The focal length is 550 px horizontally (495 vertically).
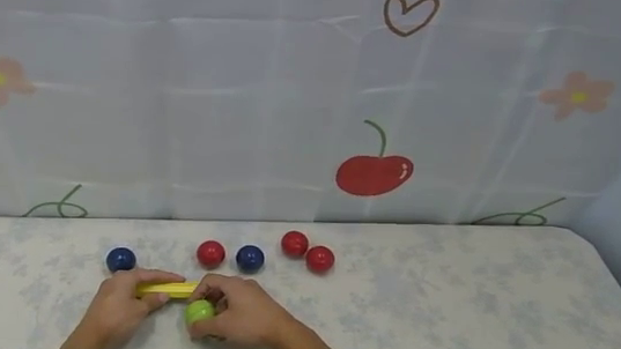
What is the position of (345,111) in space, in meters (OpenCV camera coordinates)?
(0.037, -0.076, 0.606)

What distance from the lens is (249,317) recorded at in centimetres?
53.7

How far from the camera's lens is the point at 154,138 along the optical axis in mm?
611

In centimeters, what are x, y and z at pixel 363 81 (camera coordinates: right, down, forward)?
(5.4, -10.8, 57.8)

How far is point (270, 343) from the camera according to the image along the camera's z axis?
1.740 ft

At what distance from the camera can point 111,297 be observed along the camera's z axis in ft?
1.779

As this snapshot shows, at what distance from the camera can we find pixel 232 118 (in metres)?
0.596

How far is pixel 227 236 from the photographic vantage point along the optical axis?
2.331 ft

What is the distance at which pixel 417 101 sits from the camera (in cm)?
62.1

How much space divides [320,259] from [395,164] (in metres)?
0.160

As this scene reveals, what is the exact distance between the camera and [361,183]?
27.84 inches

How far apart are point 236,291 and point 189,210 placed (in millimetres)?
190

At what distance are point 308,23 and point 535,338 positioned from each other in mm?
454

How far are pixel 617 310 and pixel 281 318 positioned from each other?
16.28 inches

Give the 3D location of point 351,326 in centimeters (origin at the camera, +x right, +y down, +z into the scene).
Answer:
(4.4, 18.9, 63.6)

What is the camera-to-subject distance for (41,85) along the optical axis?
53.8 centimetres
